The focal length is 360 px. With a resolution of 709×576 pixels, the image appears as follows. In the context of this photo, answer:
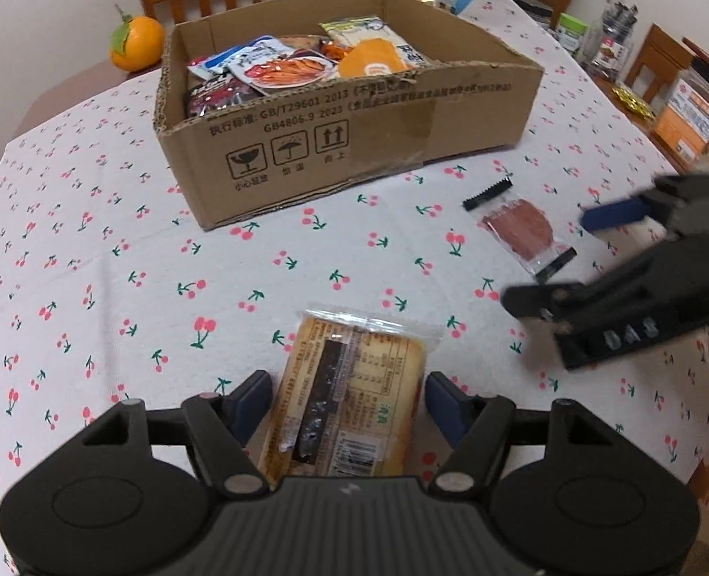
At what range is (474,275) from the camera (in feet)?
0.648

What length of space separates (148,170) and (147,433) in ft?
0.779

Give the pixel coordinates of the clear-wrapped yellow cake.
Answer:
[349,394]

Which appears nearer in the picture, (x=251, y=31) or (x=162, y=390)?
(x=162, y=390)

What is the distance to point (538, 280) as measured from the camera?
19.8cm

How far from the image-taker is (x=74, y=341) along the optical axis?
16.5cm

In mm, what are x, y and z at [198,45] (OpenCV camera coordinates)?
(-163, -258, 289)

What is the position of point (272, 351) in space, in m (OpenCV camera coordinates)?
(-0.040, 0.031, 0.171)

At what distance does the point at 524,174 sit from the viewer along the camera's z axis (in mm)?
248

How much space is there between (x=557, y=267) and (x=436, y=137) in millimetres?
116

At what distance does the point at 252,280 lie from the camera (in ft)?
0.627

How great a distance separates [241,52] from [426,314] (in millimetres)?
268

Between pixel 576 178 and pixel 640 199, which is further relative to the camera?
pixel 576 178

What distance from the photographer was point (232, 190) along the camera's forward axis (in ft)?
0.619

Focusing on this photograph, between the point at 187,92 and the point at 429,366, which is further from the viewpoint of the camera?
the point at 187,92

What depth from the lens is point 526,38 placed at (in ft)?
1.279

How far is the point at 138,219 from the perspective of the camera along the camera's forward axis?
0.212m

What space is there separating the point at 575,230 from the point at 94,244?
0.342 meters
